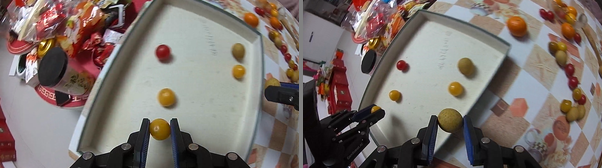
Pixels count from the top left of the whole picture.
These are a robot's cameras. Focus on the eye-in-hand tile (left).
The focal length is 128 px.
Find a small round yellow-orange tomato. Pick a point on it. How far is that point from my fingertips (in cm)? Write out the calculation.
Where the fingertips would meet: pixel (159, 122), depth ≈ 13.1 cm
Small round yellow-orange tomato: pixel (159, 129), depth ≈ 11.2 cm
Forward = object depth − fingertip depth = 11.2 − 13.1 = -1.9 cm
Right of the fingertips ≈ 0.0 cm
Down from the fingertips ≈ 0.1 cm
Total distance = √(forward² + right² + down²) = √((-1.9)² + 0.0² + 0.1²) = 1.9 cm
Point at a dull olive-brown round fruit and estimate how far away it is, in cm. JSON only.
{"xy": [238, 50], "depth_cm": 17.4}
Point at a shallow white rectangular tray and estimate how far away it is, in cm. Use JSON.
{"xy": [209, 113], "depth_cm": 16.7}
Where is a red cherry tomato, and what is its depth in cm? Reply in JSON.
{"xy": [163, 51], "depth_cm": 16.6}
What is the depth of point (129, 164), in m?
0.067
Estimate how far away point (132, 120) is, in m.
0.161
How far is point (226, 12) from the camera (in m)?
0.180
